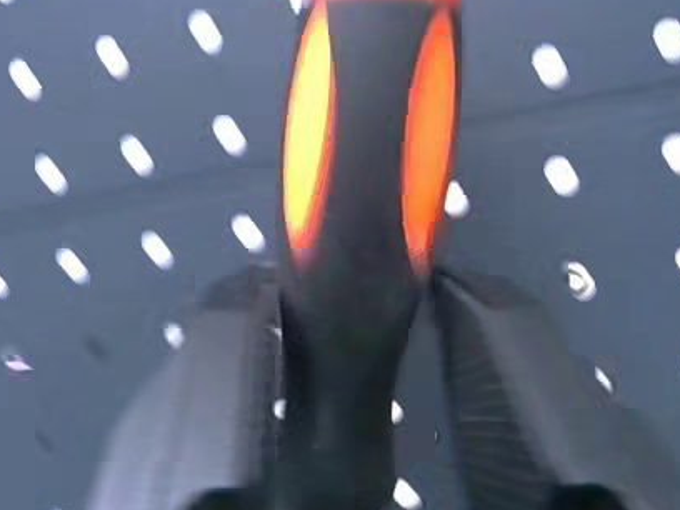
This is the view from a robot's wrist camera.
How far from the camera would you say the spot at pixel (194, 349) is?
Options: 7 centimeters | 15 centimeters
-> 7 centimeters
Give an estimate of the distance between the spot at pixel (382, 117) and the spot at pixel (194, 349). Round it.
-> 3 centimeters
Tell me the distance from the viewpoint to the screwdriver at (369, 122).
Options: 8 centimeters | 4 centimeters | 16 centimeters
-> 8 centimeters
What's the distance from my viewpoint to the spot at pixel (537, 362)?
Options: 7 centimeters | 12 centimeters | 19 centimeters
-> 7 centimeters
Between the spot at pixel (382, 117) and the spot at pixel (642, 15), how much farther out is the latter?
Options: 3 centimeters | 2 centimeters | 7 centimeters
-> 7 centimeters
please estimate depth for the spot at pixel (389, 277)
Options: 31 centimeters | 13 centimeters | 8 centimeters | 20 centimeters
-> 8 centimeters
